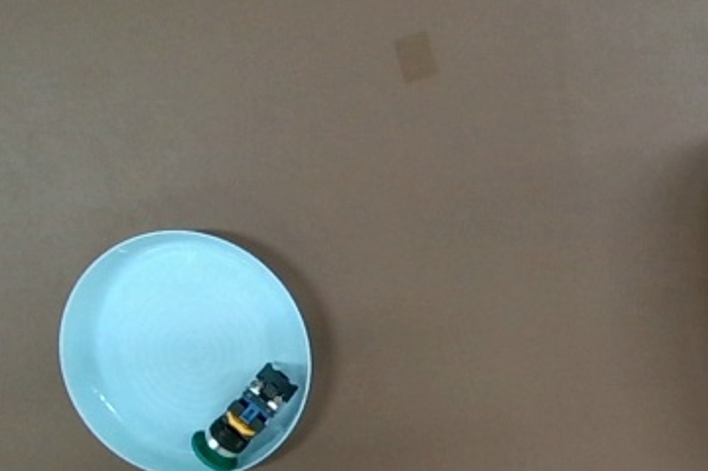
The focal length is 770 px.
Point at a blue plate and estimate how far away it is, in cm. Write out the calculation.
Position in the image: (176, 318)
Endpoints: (93, 263), (277, 447)
Size in pixels = √((277 − 93)² + (447 − 263)²) = 260 px
True size ≈ 18.8 cm
Depth = focal length × true size / size in pixels = 770 × 18.8 / 260 = 55.7 cm
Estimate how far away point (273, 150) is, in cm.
54.1
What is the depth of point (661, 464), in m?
0.57
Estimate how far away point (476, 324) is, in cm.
55.5
